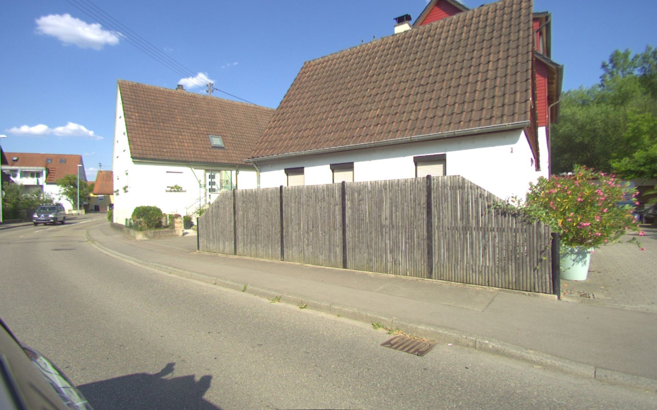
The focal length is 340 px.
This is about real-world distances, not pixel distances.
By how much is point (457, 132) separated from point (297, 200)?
3.84m

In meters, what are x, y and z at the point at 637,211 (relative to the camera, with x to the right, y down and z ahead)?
(5.67, 0.14, 6.16)

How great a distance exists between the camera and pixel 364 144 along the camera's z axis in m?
8.70

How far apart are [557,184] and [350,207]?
4.06 metres

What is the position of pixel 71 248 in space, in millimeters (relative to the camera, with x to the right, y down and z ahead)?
(-12327, 2119, 16668)

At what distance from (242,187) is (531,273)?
21.0 meters

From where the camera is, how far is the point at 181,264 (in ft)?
32.6

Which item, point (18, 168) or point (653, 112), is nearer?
point (653, 112)

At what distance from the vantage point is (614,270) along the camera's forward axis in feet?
25.1

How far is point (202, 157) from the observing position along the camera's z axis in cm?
2279

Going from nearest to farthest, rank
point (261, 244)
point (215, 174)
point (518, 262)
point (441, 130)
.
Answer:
point (518, 262) < point (441, 130) < point (261, 244) < point (215, 174)

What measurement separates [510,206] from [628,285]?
3337 mm

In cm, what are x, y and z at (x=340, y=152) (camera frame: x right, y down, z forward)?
(44, -129, 881)

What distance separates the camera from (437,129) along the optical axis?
770 centimetres

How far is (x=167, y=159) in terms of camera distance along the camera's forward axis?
21194 mm

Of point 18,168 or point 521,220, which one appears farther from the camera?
point 18,168

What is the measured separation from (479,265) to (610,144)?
137 ft

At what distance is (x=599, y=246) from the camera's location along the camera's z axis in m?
6.34

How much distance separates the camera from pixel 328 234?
7535 millimetres

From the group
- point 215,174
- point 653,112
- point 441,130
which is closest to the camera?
point 441,130

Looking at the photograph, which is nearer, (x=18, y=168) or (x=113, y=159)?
(x=113, y=159)

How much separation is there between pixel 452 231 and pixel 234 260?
6.24 meters

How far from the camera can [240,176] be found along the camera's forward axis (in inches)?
946
